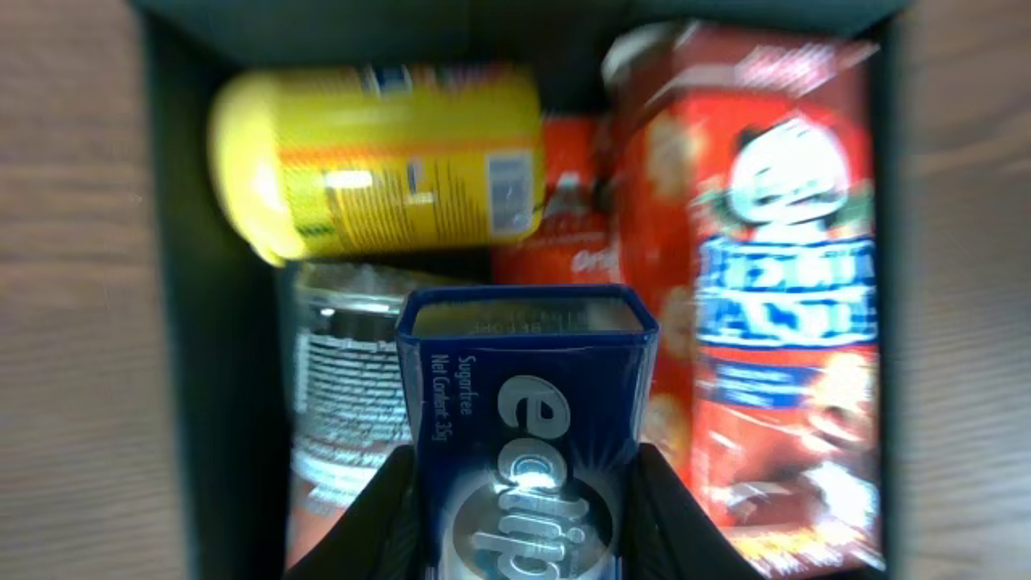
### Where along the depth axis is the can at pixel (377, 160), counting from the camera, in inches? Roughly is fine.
6 inches.

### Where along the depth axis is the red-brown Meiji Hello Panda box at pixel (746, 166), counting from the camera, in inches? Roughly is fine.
5 inches.

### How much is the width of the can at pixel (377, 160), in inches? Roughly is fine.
2 inches.

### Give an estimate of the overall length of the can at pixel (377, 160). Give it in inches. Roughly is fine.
4 inches.

